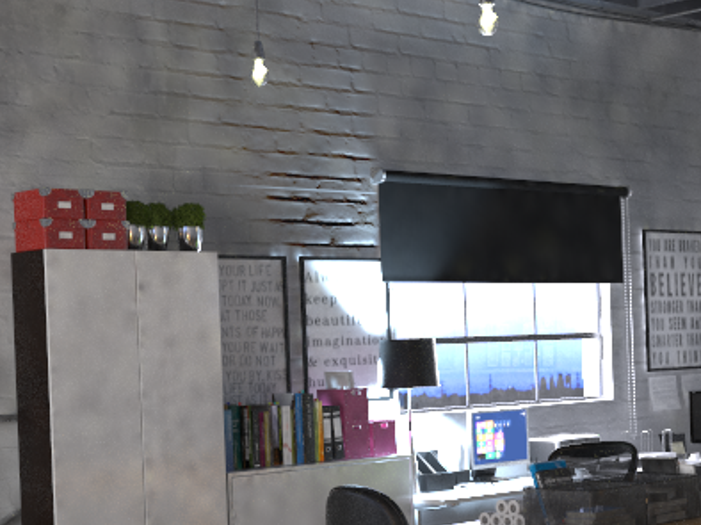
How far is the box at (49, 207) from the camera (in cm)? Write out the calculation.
Edge pixels: (13, 206), (83, 206)
Actual size ≈ 30.3 cm
Size in pixels = 83 - 13 = 70 px
Focal length ≈ 1580 px
Depth = focal length · actual size / size in pixels = 1580 · 30.3 / 70 = 683.9 cm
